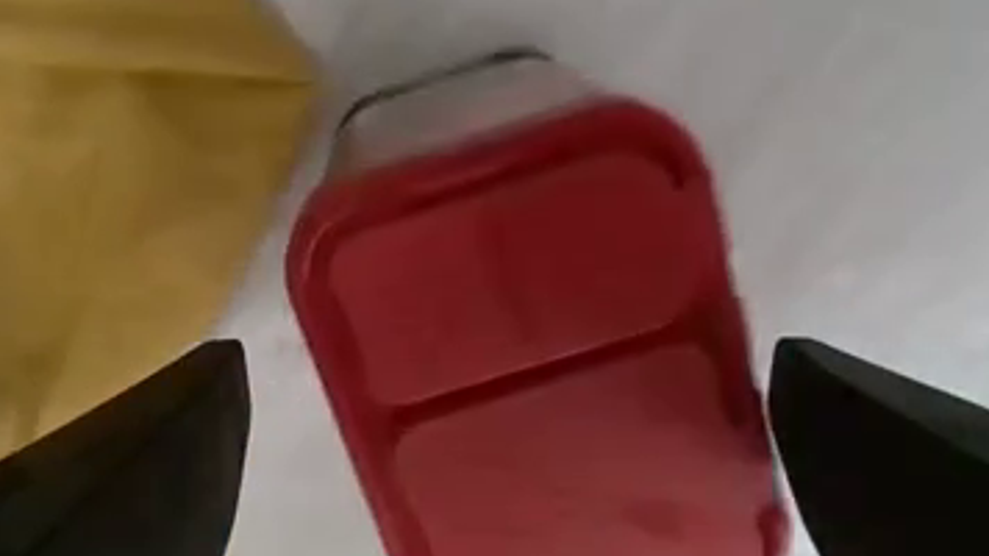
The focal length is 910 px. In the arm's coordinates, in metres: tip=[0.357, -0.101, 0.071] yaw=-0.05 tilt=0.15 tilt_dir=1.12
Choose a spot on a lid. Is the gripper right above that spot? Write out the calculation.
Lid: at (532, 373)
Spot straight below the gripper: (521, 377)
Gap right in the picture: about 0.001 m
Gap up in the picture: about 0.003 m
Picture right, in the arm's axes = (cos(yaw), sin(yaw)) = (cos(-0.05), sin(-0.05)) = (0.999, -0.050)
Picture up, in the arm's axes = (-sin(yaw), cos(yaw)) = (0.050, 0.999)
Move = gap right * picture right + gap up * picture up = 0.001 * (0.999, -0.050) + 0.003 * (0.050, 0.999) = (0.001, 0.003) m
Target = tip + move = (0.357, -0.101) + (0.001, 0.003) = (0.358, -0.098) m
Distance to move = sqrt(0.001^2 + 0.003^2) = 0.003 m
Lined up (within 0.02 m)? 0.003 < 0.02, so yes
